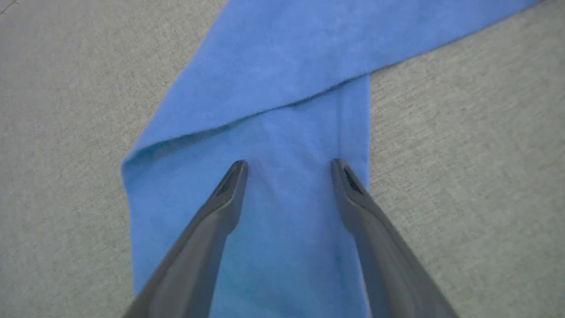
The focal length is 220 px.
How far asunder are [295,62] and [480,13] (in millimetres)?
89

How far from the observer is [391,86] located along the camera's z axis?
0.330 feet

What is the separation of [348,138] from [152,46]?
13.1 centimetres

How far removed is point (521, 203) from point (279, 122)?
11.2 cm

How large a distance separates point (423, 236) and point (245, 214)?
8.1cm

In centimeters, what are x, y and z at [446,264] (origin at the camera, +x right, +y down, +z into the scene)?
(7.2, 4.9, 9.1)

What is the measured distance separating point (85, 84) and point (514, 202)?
0.818ft

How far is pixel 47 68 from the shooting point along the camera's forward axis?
15.8cm

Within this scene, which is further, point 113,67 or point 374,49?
point 113,67

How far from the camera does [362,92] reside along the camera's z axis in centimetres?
10.2

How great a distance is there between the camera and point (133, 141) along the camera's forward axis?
126mm

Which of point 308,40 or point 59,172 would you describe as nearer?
point 308,40

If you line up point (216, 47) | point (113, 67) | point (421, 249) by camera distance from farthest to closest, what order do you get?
point (113, 67) > point (216, 47) > point (421, 249)

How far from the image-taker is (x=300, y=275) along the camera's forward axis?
0.099m

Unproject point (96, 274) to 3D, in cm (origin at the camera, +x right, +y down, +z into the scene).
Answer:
(-10.7, 7.2, 12.1)

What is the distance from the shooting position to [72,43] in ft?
0.509

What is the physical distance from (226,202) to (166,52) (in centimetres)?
10.5

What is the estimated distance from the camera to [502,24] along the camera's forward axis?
94 mm

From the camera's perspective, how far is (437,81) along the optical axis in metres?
0.097

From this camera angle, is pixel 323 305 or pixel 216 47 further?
pixel 216 47

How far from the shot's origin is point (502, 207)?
88 mm

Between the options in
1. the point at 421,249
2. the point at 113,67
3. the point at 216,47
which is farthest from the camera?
the point at 113,67

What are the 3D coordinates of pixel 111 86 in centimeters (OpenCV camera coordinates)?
(-10.9, -4.1, 13.7)
